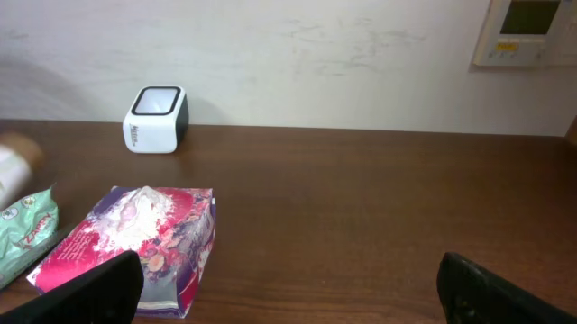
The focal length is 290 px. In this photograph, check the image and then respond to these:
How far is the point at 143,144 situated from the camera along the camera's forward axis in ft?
1.662

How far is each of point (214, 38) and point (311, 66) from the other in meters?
0.193

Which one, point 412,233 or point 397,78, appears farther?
point 397,78

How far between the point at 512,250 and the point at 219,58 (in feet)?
1.803

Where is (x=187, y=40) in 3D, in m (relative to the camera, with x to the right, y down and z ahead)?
(-0.189, -0.231, 0.556)

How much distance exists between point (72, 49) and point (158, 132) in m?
0.279

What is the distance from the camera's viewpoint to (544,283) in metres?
0.294

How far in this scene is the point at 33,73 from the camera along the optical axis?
1.971ft

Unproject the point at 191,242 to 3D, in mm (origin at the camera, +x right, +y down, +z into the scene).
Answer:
(-85, 74, 263)

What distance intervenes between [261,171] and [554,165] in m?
0.514

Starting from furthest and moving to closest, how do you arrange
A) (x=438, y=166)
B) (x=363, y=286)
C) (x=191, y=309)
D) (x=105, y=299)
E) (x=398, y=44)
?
(x=398, y=44) > (x=438, y=166) > (x=363, y=286) > (x=191, y=309) > (x=105, y=299)

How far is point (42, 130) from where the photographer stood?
0.597 meters

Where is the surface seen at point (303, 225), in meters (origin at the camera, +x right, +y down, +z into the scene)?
(0.022, 0.080, 0.364)

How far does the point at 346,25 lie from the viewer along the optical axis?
53.0cm

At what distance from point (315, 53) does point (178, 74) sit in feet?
0.915

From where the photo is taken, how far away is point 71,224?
358mm

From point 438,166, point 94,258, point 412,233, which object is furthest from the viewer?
point 438,166

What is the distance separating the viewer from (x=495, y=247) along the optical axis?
1.106ft

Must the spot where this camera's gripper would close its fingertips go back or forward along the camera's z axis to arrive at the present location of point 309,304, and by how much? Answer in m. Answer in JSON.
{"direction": "forward", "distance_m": 0.174}

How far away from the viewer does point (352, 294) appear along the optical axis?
280mm

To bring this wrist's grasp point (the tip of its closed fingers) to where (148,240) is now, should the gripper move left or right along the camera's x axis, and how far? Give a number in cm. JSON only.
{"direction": "left", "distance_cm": 12.1}

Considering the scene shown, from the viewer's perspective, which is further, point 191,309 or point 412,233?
point 412,233

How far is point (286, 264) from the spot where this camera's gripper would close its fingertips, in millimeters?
229

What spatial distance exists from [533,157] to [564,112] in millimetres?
158

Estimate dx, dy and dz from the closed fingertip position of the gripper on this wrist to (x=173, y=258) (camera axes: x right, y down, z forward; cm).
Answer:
(-9.4, 4.7, 14.9)

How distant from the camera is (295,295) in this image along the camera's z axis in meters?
0.277
